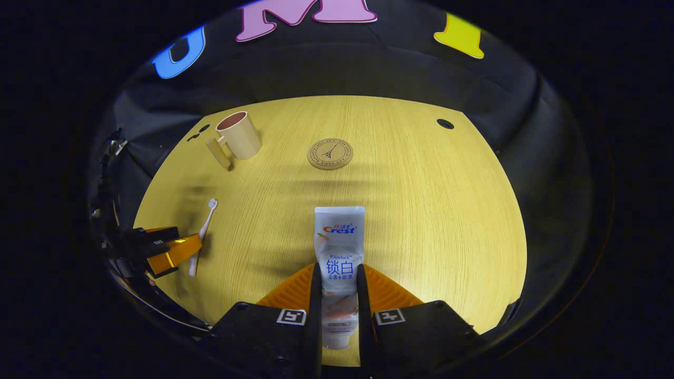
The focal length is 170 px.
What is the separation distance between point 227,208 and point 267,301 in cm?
26.5

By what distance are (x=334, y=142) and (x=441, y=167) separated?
0.239m

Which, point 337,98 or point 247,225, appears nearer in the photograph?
point 247,225

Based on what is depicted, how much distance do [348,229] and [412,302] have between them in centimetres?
8.7

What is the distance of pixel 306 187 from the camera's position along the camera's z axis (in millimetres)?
297

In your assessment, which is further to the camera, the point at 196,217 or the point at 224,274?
the point at 196,217

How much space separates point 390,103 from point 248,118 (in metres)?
0.421

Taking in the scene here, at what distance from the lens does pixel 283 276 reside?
8.35 inches

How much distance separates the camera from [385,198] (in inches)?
10.85

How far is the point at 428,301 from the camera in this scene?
0.576 feet

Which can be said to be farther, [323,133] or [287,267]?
[323,133]

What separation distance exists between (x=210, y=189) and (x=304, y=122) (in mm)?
304

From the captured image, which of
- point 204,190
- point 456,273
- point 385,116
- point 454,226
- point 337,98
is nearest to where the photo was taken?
point 456,273

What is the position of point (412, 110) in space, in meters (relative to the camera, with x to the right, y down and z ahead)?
(0.231, -0.293, 0.427)

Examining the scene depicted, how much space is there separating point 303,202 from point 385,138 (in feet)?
0.800

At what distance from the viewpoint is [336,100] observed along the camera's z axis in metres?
0.477

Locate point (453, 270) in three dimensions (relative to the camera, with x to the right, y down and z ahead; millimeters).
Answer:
(183, 138, 196)

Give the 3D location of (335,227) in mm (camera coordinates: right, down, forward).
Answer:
(-2, 33, 145)

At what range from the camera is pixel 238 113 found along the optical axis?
29.8cm

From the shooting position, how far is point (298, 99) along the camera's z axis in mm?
500

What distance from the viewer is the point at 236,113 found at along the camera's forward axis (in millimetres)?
297

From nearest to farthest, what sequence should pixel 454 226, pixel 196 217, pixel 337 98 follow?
pixel 454 226 < pixel 196 217 < pixel 337 98

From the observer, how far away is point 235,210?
0.904 ft
